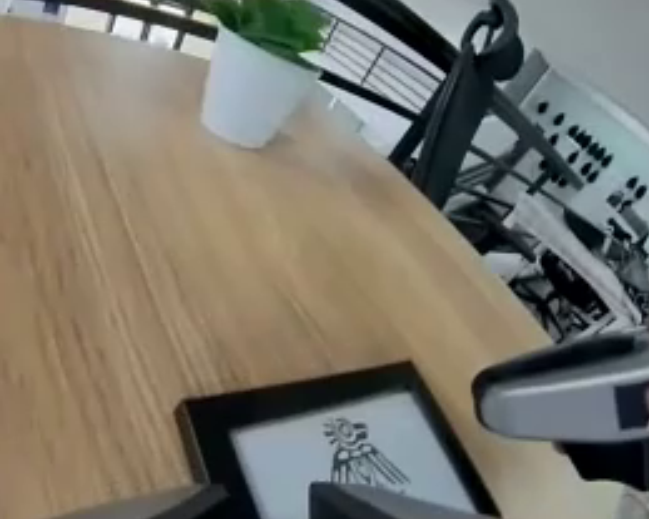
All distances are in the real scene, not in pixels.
(1) Say how far pixel (x=555, y=379) is from pixel (x=136, y=124).
Solution: Around 0.353 m.
(2) What depth does the camera see pixel (x=474, y=71) at?
Solution: 0.833 m.
(3) Compared to pixel (x=116, y=347), how much farther from the lens is pixel (x=507, y=21)?
Solution: 0.598 m farther.
(4) What distance is pixel (x=552, y=324) from the camera at?
Solution: About 2.938 m from the camera.
(5) From the camera's viewpoint, is pixel (x=244, y=387) closer in than pixel (x=136, y=124)? Answer yes or no.
Solution: yes
(6) Check: pixel (x=555, y=379) nearer than 0.089 m to camera? Answer yes or no.
Solution: no
